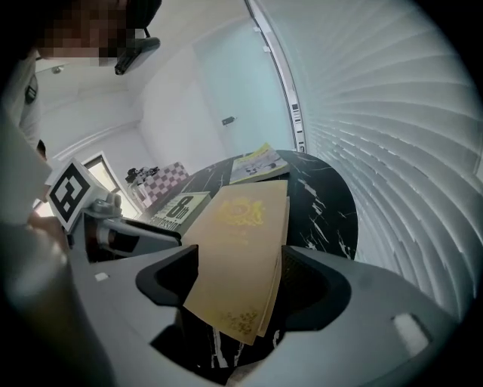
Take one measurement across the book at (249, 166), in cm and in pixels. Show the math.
Actual size: about 18.2 cm
Opposite edges: (231, 172), (280, 156)
Size in pixels = sqrt((280 - 231)^2 + (172 - 156)^2) = 52 px
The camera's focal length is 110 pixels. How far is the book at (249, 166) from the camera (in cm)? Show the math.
Distance from the camera = focal length * actual size / size in pixels = 110 * 18.2 / 52 = 38.5 cm
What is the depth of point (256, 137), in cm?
148.4
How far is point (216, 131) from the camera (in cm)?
158.9
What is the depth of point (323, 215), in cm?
16.1
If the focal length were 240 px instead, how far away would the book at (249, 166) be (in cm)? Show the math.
Distance from the camera = focal length * actual size / size in pixels = 240 * 18.2 / 52 = 84.0 cm
